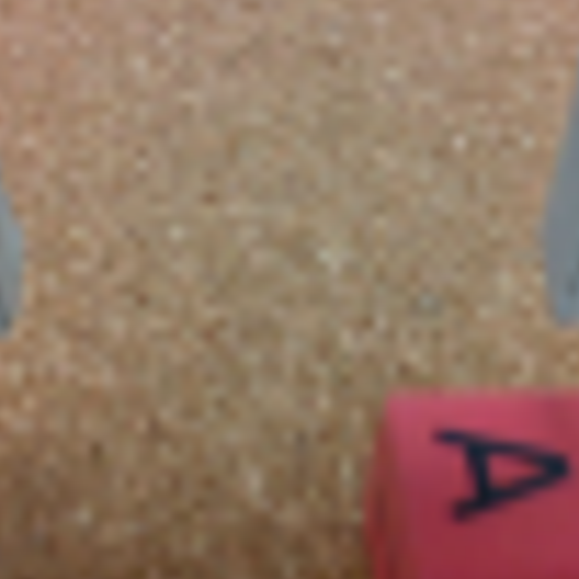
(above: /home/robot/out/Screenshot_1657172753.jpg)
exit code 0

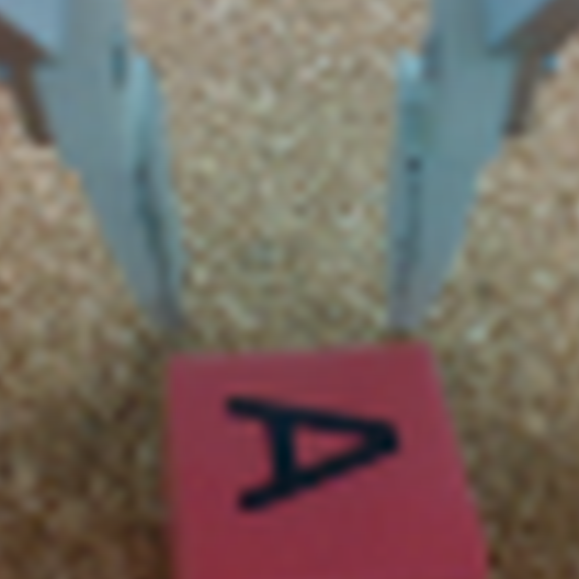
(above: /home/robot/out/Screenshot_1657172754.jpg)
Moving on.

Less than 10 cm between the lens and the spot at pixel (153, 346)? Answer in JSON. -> {"value": false}
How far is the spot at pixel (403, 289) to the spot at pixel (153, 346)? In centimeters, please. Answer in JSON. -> {"value_cm": 4.3}
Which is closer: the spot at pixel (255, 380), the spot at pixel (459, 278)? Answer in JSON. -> {"value": "spot at pixel (255, 380)"}
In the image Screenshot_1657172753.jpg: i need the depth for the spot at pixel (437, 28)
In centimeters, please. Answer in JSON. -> {"value_cm": 32.9}
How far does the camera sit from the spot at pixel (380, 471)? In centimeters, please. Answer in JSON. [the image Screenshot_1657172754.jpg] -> {"value_cm": 14.7}
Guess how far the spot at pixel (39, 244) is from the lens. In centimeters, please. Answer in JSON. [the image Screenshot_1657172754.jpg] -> {"value_cm": 21.3}
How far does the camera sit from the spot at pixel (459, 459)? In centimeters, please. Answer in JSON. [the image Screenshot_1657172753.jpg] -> {"value_cm": 19.3}
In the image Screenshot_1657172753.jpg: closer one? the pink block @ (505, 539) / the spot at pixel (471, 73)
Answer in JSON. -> {"value": "pink block @ (505, 539)"}
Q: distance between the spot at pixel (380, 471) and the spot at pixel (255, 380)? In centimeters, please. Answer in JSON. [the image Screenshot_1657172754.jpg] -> {"value_cm": 2.0}
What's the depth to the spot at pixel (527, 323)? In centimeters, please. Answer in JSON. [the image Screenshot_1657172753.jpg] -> {"value_cm": 25.9}
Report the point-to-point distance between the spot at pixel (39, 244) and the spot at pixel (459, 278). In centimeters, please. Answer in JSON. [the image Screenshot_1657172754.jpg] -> {"value_cm": 7.5}
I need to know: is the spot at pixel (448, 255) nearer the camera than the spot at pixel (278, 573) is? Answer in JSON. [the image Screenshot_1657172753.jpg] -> {"value": false}
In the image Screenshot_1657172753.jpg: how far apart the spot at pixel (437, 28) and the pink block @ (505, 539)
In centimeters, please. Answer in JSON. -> {"value_cm": 18.2}
